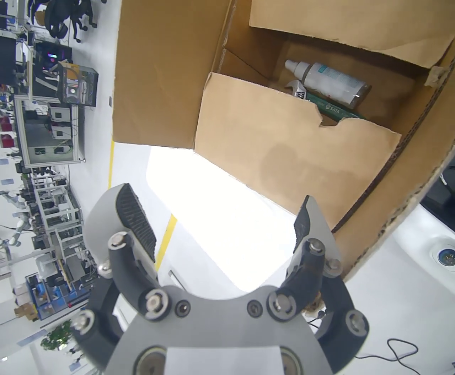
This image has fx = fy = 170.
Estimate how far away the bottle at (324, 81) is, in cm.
24.6
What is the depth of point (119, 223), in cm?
8.6
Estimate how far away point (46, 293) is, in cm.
391.4
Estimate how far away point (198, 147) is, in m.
0.282
